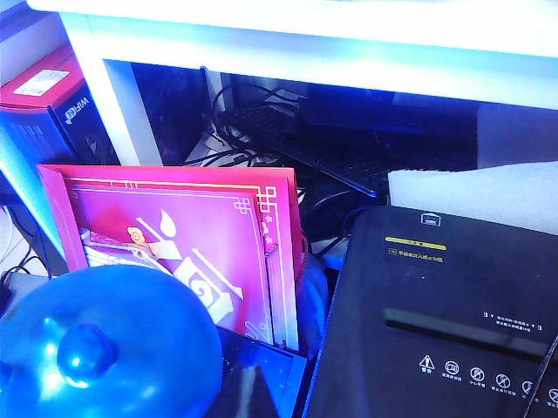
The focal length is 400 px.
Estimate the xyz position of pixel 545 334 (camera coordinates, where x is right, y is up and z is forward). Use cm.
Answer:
(24.5, -11.9, 37.2)

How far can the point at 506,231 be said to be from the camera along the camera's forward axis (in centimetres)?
46.7

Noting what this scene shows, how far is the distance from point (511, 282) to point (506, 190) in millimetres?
119

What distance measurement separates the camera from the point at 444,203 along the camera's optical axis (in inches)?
19.92

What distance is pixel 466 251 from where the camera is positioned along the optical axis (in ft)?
1.459

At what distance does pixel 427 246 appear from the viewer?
0.449 metres

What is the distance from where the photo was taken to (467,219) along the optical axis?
480 millimetres

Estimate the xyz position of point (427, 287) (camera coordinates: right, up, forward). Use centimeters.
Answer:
(14.9, -8.3, 41.2)

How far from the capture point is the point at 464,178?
0.483 m

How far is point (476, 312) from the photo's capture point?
1.283ft

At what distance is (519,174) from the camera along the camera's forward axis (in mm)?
462

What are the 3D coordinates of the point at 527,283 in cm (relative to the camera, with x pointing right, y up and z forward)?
(25.4, -7.9, 41.5)

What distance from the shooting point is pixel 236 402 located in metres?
0.080
